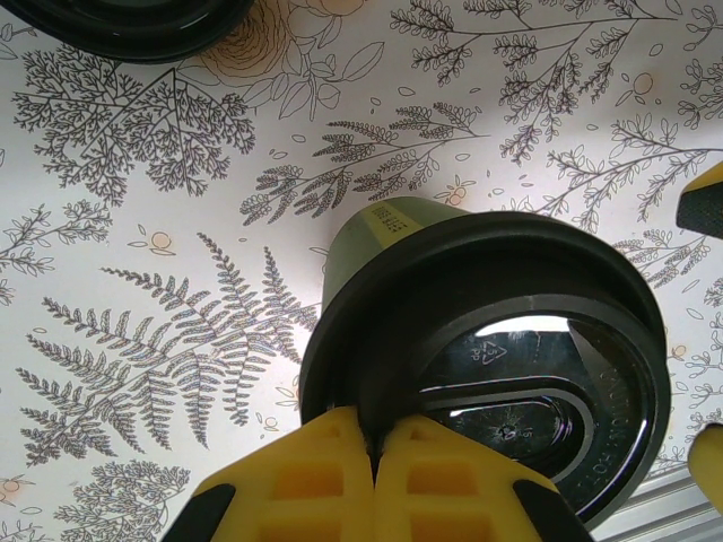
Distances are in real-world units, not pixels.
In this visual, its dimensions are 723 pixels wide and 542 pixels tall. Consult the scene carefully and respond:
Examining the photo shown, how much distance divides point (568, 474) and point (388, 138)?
13.8 cm

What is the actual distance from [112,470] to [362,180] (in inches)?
7.50

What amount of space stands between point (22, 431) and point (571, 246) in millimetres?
248

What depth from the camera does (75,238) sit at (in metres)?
0.180

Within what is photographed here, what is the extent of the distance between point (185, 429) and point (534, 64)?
0.765 ft

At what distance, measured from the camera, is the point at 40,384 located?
0.652ft

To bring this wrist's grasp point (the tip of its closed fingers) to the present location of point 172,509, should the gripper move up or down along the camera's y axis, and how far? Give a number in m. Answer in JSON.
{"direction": "down", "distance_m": 0.093}

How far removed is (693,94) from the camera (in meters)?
0.198

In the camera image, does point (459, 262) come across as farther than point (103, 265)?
No

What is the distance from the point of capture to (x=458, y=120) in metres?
0.186

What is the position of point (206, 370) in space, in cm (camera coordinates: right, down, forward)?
(-7.6, 4.7, 20.9)

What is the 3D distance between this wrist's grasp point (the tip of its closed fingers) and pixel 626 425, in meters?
0.058

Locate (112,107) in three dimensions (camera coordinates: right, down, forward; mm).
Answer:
(-96, -62, 166)

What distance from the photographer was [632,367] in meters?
0.092

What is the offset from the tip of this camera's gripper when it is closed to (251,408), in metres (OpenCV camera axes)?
(-0.059, 0.034, 0.125)

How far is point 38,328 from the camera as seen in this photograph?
190mm

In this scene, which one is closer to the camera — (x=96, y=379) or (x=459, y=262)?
(x=459, y=262)

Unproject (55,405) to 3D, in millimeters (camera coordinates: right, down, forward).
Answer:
(-145, 63, 204)

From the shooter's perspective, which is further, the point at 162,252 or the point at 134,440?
the point at 134,440

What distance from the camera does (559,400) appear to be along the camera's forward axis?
0.094 m

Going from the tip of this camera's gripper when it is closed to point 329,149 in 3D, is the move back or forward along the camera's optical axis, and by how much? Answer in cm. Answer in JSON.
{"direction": "forward", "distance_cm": 8.9}

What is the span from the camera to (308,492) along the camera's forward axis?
73mm

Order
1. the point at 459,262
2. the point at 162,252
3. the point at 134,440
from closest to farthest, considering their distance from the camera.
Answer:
the point at 459,262 → the point at 162,252 → the point at 134,440

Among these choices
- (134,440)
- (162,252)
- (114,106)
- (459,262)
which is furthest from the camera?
(134,440)

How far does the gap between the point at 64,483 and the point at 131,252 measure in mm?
130

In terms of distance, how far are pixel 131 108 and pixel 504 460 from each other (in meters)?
0.174

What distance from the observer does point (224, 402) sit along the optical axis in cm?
21.6
